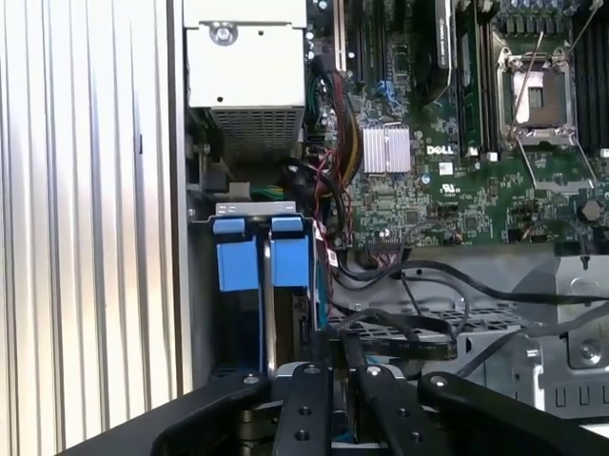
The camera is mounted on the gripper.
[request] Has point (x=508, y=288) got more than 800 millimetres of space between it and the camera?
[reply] no
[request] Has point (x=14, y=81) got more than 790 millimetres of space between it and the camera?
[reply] no
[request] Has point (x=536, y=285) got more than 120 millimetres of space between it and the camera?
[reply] yes
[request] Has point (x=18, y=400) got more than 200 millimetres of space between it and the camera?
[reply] yes
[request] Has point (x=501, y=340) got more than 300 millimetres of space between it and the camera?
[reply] no
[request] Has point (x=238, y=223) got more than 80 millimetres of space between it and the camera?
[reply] yes
